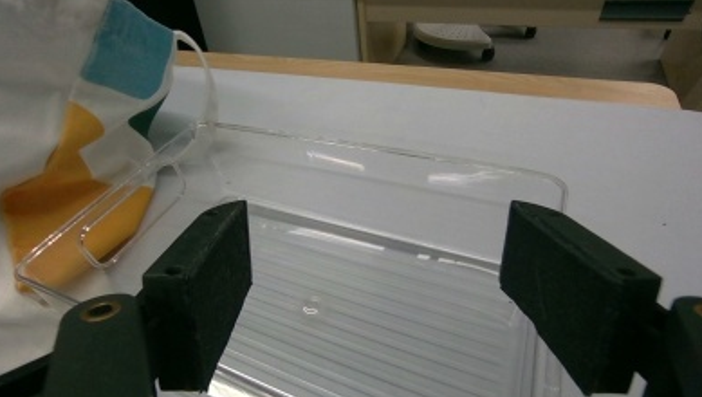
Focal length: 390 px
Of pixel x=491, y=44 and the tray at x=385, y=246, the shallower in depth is the tray at x=385, y=246.
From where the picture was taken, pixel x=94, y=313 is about 6.3 cm away.
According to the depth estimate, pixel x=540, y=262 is 8.6 cm from the camera.
